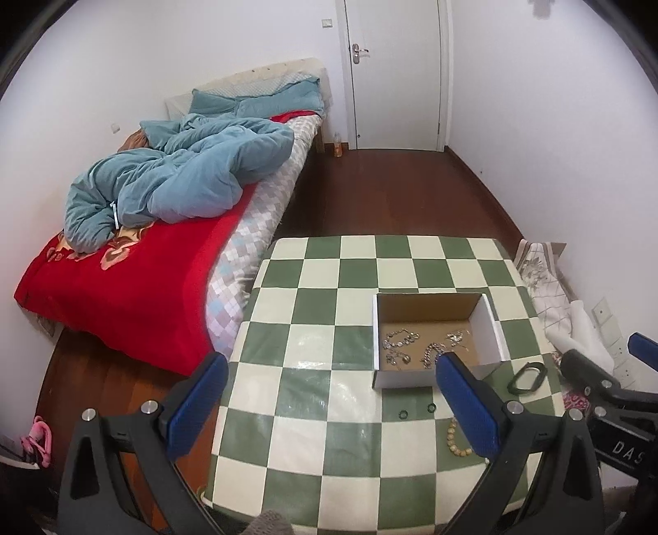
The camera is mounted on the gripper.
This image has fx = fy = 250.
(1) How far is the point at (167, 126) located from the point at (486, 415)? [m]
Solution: 1.657 meters
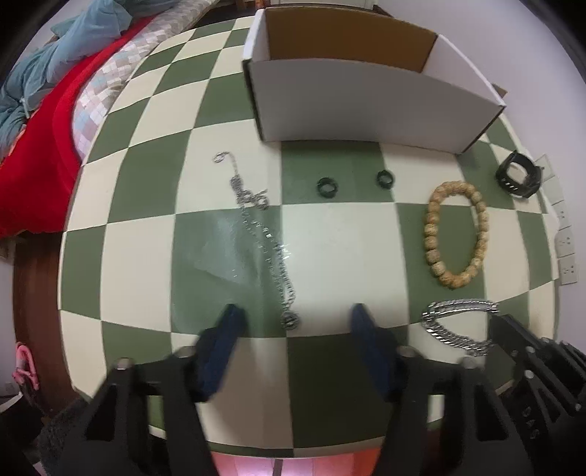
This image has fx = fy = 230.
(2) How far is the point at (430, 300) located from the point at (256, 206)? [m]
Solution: 0.132 meters
